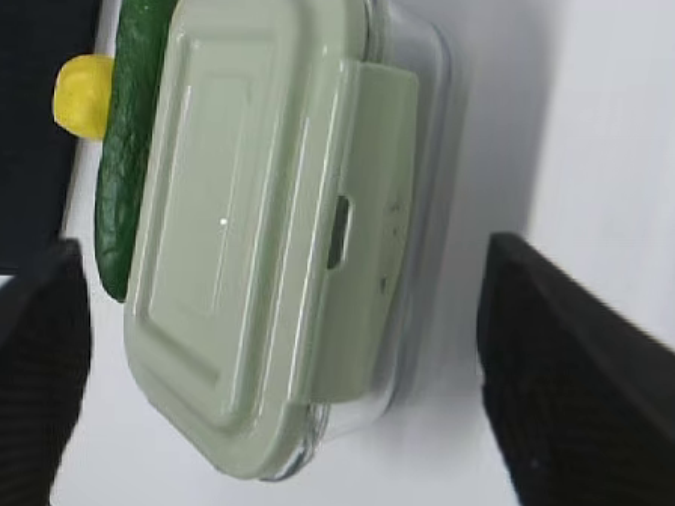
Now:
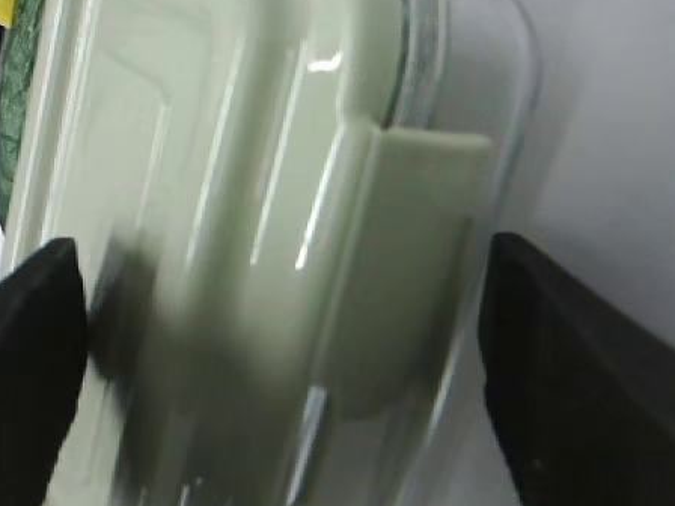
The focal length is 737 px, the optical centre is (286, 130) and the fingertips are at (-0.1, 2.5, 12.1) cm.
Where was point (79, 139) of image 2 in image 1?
[192, 123]
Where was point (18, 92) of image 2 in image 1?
[116, 164]
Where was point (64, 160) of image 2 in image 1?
[181, 133]
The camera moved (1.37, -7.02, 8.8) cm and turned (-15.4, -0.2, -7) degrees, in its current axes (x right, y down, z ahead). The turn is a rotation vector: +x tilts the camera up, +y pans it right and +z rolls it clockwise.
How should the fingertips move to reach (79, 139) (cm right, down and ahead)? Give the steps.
In image 1: (192, 123)
Lens distortion: small
Without the rotation = (192, 123) rotated by (15.4, 0.2, 7) degrees = (205, -92)
Shift in y = -92 − 139 = -231 px
Pixels from centre = -92 − 130 = -222 px
Depth = (focal length × move down − pixels from centre × move ahead) / shift = (737 × (-7.02) − (-222) × 8.8) / (-231) = (-5173.74 − (-1953.6)) / (-231) = -3220.14 / (-231) = 13.9 cm
Right of the camera = (x − centre x) × depth / focal length = (79 − 286) × 13.9 / 737 = -3.9 cm
Down from the camera = (y − centre y) × depth / focal length = (139 − 130) × 13.9 / 737 = 0.2 cm
Offset = (right, down, depth) − fingertips = (-3.9, 0.2, 13.9) − (-0.1, 2.5, 12.1) = (-3.8, -2.3, 1.8) cm
Between the fingers? no
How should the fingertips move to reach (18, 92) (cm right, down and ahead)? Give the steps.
In image 1: (116, 164)
Lens distortion: small
Without the rotation = (116, 164) rotated by (15.4, 0.2, 7) degrees = (123, -58)
Shift in y = -58 − 92 = -150 px
Pixels from centre = -58 − 130 = -188 px
Depth = (focal length × move down − pixels from centre × move ahead) / shift = (737 × (-7.02) − (-188) × 8.8) / (-150) = (-5173.74 − (-1654.4)) / (-150) = -3519.34 / (-150) = 23.5 cm
Right of the camera = (x − centre x) × depth / focal length = (18 − 286) × 23.5 / 737 = -8.5 cm
Down from the camera = (y − centre y) × depth / focal length = (92 − 130) × 23.5 / 737 = -1.2 cm
Offset = (right, down, depth) − fingertips = (-8.5, -1.2, 23.5) − (-0.1, 2.5, 12.1) = (-8.4, -3.7, 11.4) cm
Between the fingers? no
